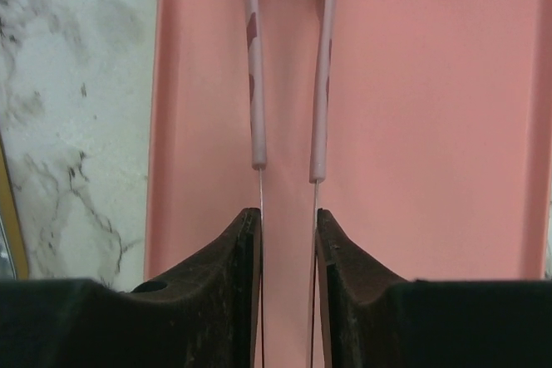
Question: How far from the tips of my gripper is the pink tray at <436, 187>? Measure in cm. Reply in plain English.
Answer: My estimate: 10.2 centimetres.

